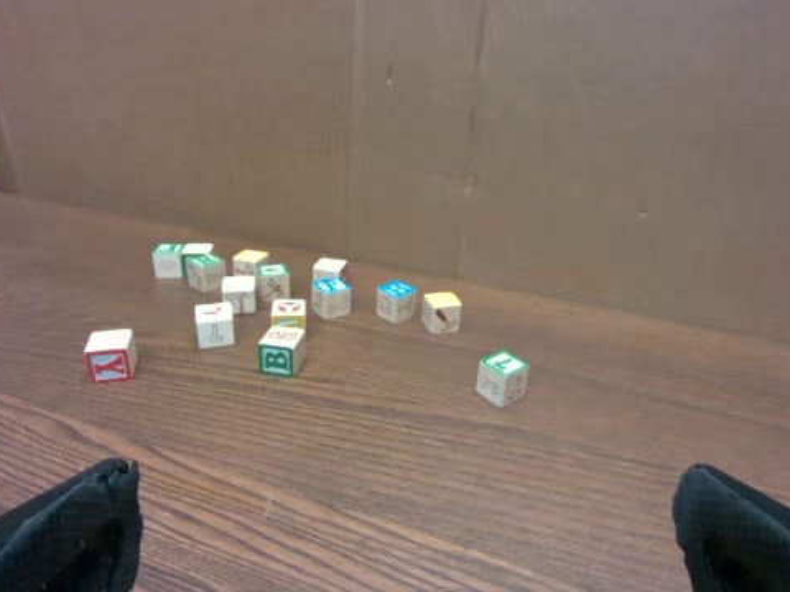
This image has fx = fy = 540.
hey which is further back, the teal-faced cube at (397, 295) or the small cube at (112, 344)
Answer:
teal-faced cube
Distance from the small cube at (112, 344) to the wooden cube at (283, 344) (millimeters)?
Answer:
131
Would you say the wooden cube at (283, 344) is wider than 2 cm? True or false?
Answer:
true
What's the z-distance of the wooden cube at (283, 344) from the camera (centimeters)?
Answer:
43.4
